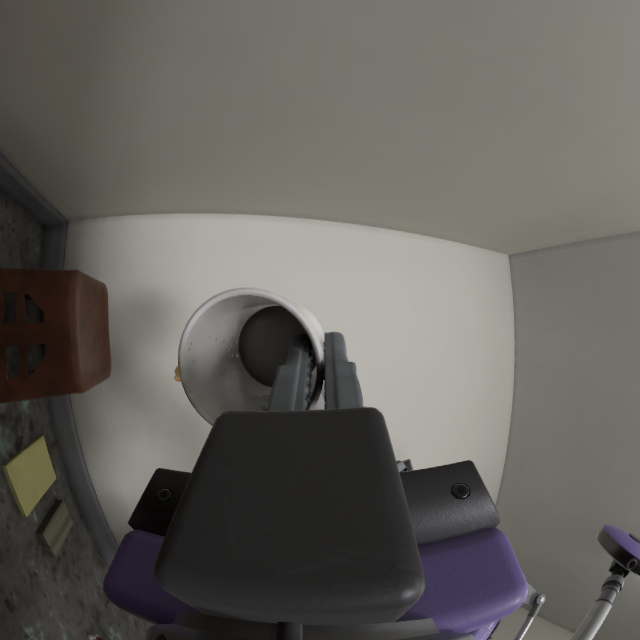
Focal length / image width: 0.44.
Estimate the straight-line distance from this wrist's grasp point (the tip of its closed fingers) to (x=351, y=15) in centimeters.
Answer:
42.7

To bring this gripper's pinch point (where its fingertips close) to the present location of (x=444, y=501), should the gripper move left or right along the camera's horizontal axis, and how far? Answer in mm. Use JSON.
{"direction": "right", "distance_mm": 27}

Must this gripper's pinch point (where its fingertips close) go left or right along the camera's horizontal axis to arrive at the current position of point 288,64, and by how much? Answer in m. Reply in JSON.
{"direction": "left", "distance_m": 0.049}

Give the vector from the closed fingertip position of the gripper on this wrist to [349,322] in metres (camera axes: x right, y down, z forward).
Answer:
(0.120, -0.005, 0.965)

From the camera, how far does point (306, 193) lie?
0.83 metres

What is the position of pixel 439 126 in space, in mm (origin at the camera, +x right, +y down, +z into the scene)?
(258, -418, 473)

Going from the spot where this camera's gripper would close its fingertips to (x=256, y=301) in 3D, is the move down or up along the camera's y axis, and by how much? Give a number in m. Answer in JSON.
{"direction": "up", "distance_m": 0.027}

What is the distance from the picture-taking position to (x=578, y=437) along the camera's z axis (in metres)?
1.18

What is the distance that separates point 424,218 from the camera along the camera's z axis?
3.545 ft

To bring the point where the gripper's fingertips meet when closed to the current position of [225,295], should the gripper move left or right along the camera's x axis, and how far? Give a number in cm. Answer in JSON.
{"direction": "left", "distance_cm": 4.6}

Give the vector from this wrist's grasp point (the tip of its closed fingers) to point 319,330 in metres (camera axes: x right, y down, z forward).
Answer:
(0.001, -0.009, 0.006)

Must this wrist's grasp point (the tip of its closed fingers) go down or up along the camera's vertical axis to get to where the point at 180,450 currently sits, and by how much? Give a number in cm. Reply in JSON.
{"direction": "down", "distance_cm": 44.7}

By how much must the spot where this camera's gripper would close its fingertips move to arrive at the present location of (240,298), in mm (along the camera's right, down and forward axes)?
(-42, -27, -20)

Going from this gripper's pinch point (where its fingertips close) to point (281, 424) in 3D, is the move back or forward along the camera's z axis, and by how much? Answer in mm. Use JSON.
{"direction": "back", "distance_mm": 123}

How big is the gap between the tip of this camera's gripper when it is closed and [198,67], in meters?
0.47

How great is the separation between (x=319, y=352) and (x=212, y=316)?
0.218 feet

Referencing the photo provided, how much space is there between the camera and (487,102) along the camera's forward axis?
1.196 feet

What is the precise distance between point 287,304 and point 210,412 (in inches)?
2.93

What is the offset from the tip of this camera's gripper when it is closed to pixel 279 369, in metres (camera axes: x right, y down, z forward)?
(-0.017, 0.007, -0.042)

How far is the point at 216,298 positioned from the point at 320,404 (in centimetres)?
7.8
